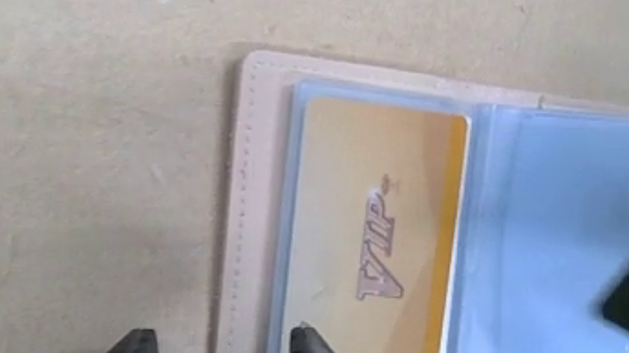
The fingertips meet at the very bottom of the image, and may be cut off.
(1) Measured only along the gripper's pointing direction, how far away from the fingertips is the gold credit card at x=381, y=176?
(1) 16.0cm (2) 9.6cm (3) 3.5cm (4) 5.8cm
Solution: 4
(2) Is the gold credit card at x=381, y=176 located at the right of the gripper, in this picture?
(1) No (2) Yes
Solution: 2
